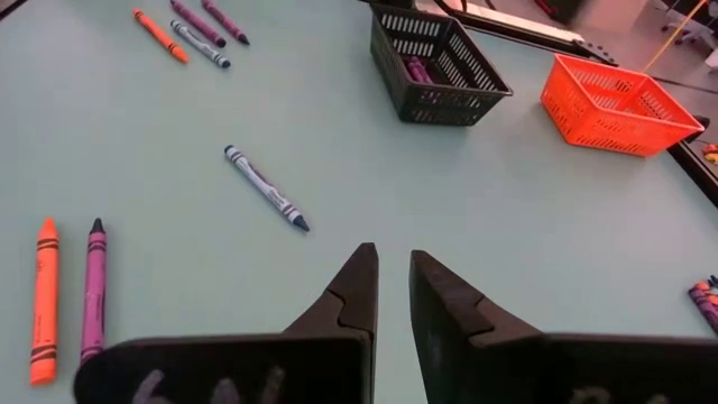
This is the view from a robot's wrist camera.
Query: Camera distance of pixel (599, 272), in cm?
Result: Pixel (599, 272) sits about 29.0 centimetres away.
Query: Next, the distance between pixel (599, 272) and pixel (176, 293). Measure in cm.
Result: It's about 30.7 centimetres.
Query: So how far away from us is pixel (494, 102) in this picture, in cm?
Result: It's roughly 34.7 centimetres from the lens.
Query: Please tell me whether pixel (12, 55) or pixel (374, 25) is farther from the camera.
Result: Pixel (374, 25).
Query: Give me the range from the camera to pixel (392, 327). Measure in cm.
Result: About 20.9 centimetres from the camera.
